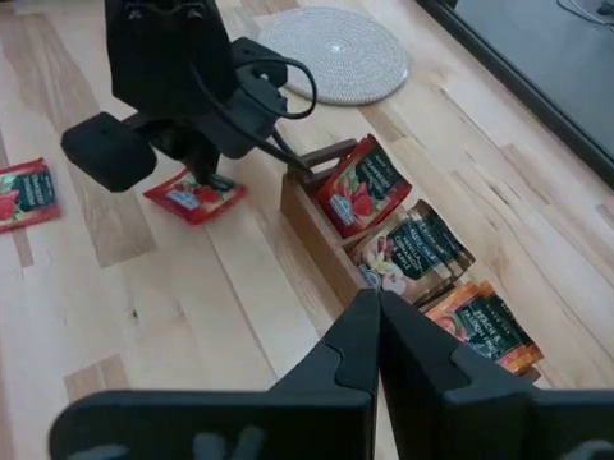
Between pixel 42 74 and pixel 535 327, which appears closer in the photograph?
pixel 535 327

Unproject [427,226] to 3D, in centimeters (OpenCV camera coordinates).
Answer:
(9.5, -0.2, 31.8)

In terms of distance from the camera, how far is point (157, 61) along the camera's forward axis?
212mm

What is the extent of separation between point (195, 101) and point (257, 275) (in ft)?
0.559

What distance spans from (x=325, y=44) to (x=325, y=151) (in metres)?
0.254

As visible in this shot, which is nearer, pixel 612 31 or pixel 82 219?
pixel 82 219

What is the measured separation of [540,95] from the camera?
1.716ft

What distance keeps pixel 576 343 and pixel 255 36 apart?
0.509m

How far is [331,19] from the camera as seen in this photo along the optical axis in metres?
0.575

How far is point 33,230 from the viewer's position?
361mm

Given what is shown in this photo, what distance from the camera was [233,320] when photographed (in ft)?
1.104

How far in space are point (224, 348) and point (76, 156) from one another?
0.573ft

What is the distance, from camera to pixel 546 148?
49.2 cm

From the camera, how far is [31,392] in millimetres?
294

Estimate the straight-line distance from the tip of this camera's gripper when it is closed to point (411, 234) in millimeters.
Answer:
217

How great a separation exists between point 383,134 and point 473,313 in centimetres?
25.3

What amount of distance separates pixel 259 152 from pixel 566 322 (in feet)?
1.120

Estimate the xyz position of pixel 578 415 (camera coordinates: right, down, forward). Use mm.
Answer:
(24, 16, 34)

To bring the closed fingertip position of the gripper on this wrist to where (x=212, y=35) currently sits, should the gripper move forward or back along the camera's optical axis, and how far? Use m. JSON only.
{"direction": "forward", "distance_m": 0.114}

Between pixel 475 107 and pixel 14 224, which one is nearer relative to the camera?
pixel 14 224

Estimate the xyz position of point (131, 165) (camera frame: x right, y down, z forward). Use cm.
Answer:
(-12.6, -4.7, 30.9)

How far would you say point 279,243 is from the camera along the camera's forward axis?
380mm

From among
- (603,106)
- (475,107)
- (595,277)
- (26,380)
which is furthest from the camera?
(603,106)

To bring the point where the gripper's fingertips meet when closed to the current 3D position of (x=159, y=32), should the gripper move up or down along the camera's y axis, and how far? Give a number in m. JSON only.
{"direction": "up", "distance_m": 0.113}

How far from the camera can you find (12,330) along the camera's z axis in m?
0.316

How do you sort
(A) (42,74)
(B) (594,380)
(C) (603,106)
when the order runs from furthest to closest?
(C) (603,106), (A) (42,74), (B) (594,380)

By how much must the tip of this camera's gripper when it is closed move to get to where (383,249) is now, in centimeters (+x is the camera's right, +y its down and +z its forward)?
(4.2, -0.4, 21.7)
